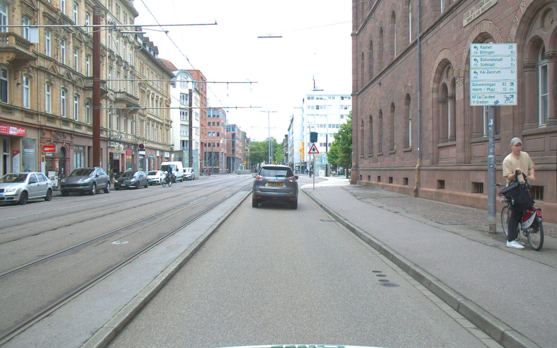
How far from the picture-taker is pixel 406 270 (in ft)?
23.8

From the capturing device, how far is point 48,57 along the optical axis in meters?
33.4

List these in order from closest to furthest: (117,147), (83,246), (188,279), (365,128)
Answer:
(188,279) < (83,246) < (365,128) < (117,147)

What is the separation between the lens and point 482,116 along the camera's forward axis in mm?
17010

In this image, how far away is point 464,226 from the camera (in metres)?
10.7

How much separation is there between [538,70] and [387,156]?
15.7 metres

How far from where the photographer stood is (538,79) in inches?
531

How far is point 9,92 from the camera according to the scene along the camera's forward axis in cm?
2922

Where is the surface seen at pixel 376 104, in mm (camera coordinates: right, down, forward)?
(6432, -4356, 32080)

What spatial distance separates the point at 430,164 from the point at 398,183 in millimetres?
5072

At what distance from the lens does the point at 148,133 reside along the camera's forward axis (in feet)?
204

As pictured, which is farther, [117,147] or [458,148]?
[117,147]

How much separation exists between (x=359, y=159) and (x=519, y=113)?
82.4 ft

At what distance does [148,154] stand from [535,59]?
5299cm

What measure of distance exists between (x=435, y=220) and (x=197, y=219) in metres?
6.20

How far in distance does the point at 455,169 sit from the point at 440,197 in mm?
1709

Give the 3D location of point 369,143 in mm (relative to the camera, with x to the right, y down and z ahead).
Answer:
(6414, -1991, 34696)

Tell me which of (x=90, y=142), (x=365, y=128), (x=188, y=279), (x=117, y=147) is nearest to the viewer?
(x=188, y=279)

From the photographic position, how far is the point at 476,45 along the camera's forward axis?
9.92m

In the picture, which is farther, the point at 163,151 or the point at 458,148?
the point at 163,151

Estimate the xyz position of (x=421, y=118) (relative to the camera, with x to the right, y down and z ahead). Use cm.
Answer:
(655, -237, 2223)

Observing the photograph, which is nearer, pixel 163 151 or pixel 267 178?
pixel 267 178

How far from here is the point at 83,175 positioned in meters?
29.0
